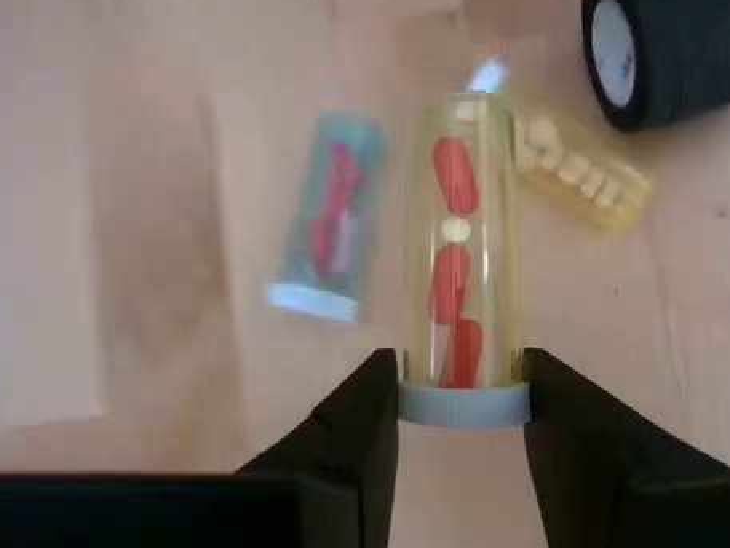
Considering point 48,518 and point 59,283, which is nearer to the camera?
point 48,518

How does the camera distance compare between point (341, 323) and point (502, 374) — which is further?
point (341, 323)

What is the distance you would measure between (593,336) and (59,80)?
0.719 feet

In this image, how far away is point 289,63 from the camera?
197mm

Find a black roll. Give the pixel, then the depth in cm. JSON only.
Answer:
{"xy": [708, 48], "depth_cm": 13.8}

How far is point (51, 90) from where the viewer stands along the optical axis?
0.207 meters

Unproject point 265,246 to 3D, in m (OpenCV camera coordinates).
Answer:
(-0.035, -0.010, 0.186)

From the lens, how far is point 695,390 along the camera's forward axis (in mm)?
160

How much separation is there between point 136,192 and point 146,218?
1.1cm

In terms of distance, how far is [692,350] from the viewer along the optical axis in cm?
16.2

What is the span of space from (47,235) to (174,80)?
74 mm

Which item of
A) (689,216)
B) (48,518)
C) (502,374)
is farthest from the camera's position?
(689,216)

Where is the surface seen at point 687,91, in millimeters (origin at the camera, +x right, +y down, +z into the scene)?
(94, -53, 144)

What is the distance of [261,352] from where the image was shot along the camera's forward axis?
0.592 feet

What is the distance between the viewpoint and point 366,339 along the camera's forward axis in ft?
0.580

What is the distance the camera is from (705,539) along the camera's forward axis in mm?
42

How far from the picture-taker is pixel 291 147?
0.192m

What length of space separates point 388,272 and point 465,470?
2.79 inches
